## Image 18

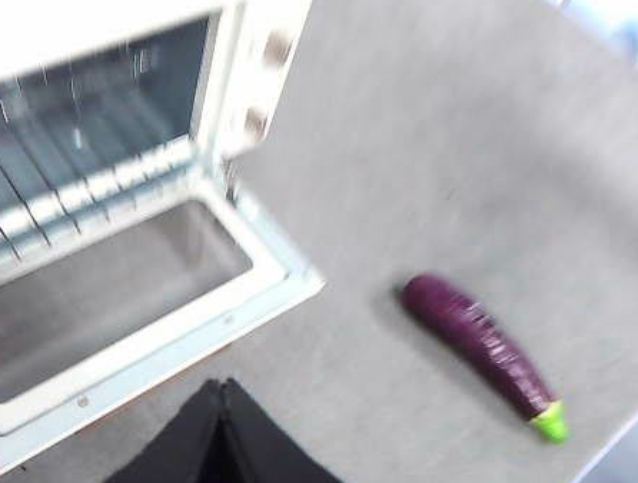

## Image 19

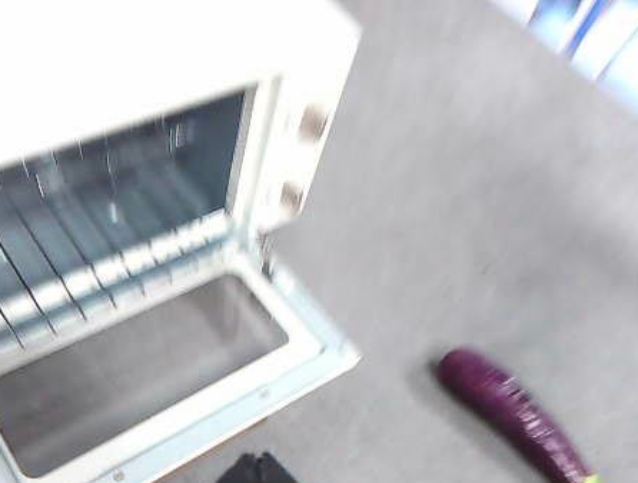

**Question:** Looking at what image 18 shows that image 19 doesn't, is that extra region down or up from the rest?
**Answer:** down

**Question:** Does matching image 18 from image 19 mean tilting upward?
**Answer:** no

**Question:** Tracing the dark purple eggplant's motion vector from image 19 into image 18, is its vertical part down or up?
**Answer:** up

